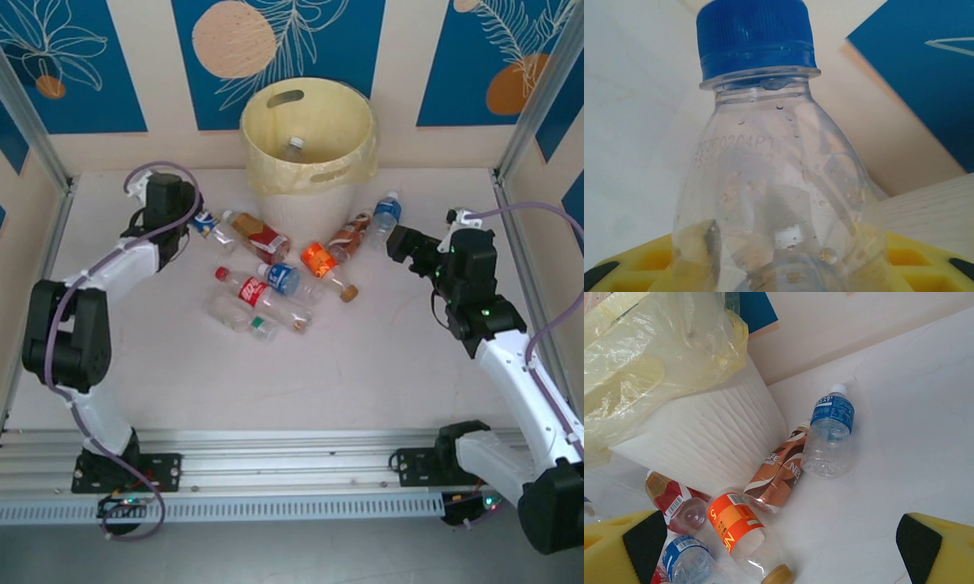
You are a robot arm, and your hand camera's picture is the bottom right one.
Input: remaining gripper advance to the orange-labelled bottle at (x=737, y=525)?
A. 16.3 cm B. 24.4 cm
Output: A
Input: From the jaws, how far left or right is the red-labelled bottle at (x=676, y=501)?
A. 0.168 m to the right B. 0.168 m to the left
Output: B
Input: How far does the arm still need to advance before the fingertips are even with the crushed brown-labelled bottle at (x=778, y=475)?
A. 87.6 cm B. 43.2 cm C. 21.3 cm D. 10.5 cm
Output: C
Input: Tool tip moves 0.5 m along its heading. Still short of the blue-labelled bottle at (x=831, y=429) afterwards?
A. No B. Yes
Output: A
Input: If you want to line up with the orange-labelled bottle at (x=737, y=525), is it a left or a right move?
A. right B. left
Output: B
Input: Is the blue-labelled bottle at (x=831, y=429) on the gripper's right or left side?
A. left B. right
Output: B
